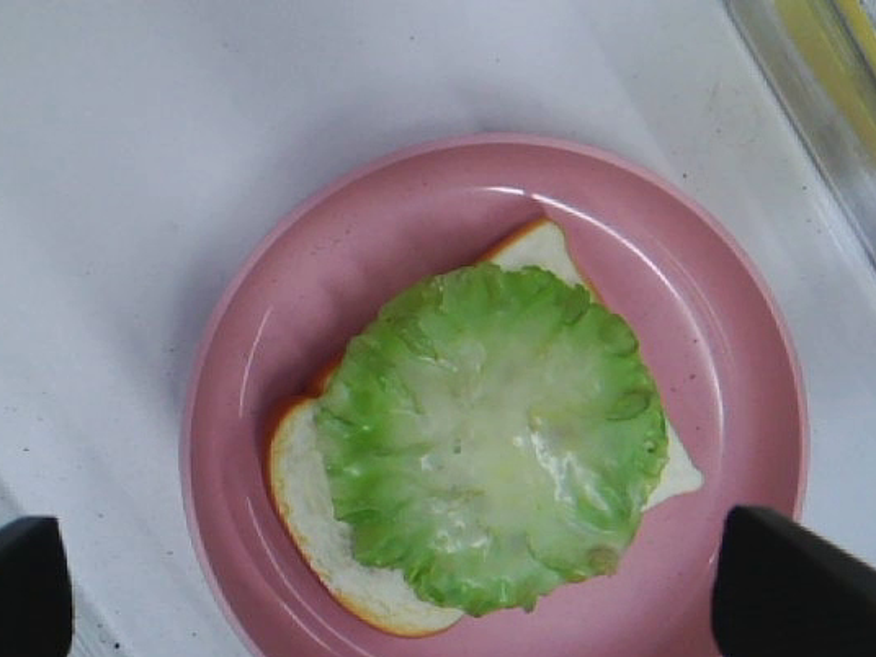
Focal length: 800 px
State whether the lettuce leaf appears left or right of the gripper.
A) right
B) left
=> A) right
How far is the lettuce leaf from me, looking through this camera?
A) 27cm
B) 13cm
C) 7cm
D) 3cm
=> A) 27cm
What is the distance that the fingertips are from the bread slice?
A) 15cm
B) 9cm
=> A) 15cm
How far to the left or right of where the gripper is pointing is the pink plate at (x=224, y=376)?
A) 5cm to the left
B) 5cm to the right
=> A) 5cm to the left
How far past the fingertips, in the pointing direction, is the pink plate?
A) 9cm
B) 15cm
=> B) 15cm
